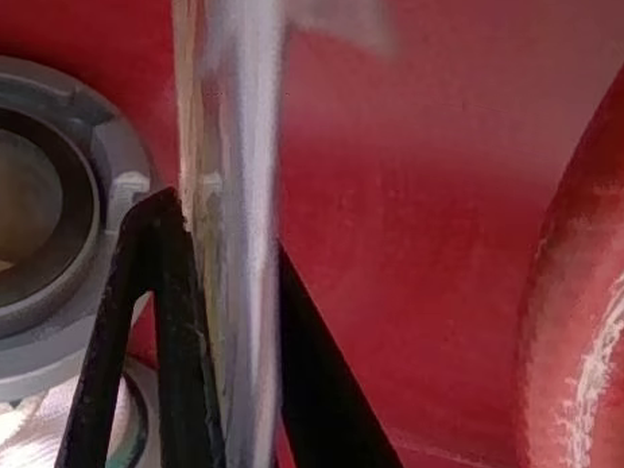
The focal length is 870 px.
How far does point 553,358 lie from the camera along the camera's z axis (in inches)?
5.07

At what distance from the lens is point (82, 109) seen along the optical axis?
0.26 meters

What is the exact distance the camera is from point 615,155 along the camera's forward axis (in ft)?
0.35

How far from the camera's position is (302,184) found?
0.30 m

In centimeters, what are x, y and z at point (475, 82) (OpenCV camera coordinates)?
(4.1, -4.0, 24.8)

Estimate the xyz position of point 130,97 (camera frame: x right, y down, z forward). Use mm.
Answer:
(-58, -44, 273)

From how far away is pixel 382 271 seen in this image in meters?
0.34

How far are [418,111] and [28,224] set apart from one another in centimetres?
11.5

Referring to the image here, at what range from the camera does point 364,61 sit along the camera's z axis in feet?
0.81

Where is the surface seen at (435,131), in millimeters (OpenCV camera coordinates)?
(34, -30, 266)

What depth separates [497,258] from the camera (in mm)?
315

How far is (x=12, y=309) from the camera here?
0.21 m

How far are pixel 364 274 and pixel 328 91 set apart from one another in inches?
3.91

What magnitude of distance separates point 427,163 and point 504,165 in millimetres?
22

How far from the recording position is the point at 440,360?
0.39m
